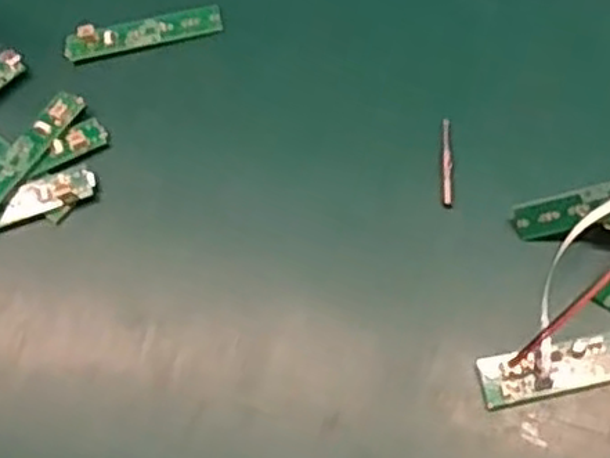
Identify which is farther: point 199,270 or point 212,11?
point 212,11

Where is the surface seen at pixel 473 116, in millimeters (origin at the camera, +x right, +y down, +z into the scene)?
(87, -58, 437)

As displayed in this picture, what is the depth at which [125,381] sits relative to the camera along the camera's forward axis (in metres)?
0.407

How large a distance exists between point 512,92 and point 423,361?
0.490 ft

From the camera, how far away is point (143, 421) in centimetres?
39.7

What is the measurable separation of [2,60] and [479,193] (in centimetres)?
26.5

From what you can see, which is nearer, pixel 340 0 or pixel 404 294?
pixel 404 294

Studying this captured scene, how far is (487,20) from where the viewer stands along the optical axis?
1.502 feet

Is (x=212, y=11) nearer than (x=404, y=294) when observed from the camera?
No

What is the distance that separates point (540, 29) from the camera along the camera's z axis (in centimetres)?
45.1

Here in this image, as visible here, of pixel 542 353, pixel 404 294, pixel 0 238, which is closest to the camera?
pixel 542 353

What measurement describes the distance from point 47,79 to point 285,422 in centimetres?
23.2

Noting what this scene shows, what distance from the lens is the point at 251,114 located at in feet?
1.520

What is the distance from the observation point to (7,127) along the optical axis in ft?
1.548

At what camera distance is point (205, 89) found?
47.2cm

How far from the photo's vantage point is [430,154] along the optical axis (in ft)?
1.431

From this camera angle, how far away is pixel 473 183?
425 millimetres

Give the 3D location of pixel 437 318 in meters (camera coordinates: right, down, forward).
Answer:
(0.063, 0.043, 0.404)

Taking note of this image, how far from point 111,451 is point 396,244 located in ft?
0.528

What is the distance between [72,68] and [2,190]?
0.081 metres

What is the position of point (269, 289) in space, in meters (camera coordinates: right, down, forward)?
(-0.017, 0.029, 0.420)

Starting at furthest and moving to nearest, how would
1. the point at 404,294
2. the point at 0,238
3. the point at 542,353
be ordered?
the point at 0,238, the point at 404,294, the point at 542,353

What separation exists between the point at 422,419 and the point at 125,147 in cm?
20.9
